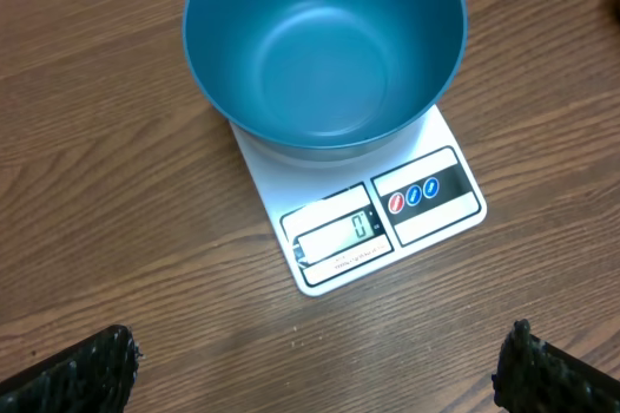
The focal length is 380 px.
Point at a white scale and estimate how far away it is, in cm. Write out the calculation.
Pixel: (364, 208)
Endpoints: (268, 214), (453, 136)
Size in pixels = √((453 - 268)² + (214 - 136)²) = 201 px
Real size ≈ 15.1 cm
Depth = focal length · real size / size in pixels = 380 · 15.1 / 201 = 28.5 cm
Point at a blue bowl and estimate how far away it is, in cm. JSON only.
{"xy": [323, 71], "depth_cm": 28.5}
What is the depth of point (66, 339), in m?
0.280
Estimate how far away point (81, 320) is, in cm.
28.4
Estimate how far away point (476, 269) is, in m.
0.288
